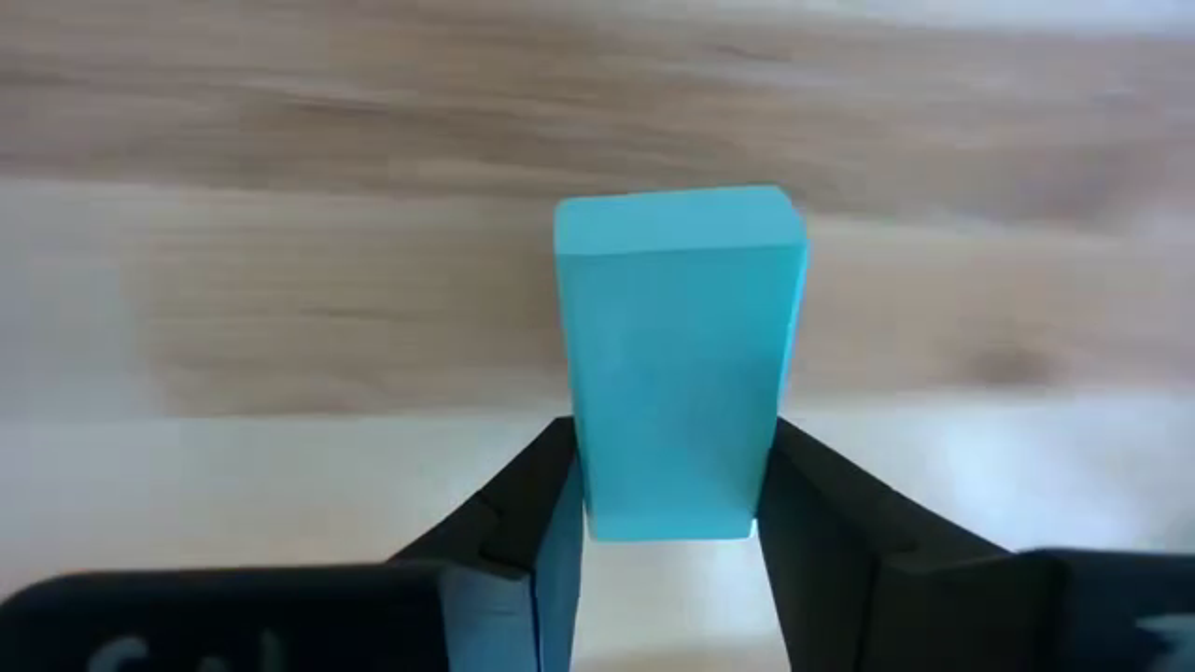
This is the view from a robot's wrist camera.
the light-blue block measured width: 0.027 metres.
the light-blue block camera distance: 0.067 metres.
